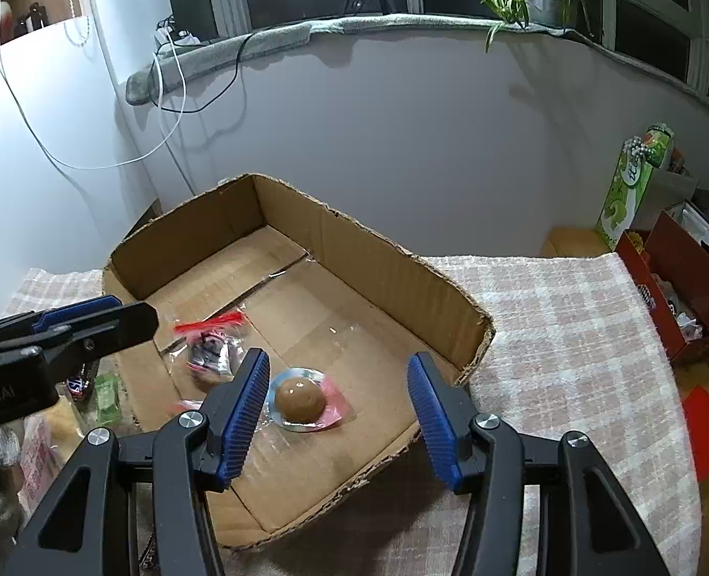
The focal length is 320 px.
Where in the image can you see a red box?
[686,285]

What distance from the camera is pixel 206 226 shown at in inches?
10.87

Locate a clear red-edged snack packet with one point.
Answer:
(211, 346)

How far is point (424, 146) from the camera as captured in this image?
554 millimetres

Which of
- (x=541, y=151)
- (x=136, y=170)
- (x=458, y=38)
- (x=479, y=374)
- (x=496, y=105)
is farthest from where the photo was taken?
(x=136, y=170)

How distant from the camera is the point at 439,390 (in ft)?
0.30

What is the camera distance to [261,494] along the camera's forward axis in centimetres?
14.7

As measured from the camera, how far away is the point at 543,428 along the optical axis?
0.16 meters

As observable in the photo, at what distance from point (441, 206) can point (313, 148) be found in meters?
0.29

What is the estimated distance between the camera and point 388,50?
429 mm

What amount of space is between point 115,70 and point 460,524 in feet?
2.86

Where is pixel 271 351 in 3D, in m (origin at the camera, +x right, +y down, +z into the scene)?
(-0.056, 0.044, 0.215)

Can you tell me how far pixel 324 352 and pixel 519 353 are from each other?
13.4 cm

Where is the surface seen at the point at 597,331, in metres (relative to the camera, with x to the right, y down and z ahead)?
(0.190, 0.036, 0.198)

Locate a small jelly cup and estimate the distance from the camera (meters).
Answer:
(302, 398), 0.172 meters

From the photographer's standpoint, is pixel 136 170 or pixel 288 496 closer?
pixel 288 496

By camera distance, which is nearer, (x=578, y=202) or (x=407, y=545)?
(x=407, y=545)

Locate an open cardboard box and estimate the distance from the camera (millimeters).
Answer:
(387, 264), 201 millimeters

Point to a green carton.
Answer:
(634, 185)

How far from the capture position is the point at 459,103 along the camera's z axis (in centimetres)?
48.5

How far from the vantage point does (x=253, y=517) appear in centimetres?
13.7

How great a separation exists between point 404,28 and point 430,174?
28.8 cm
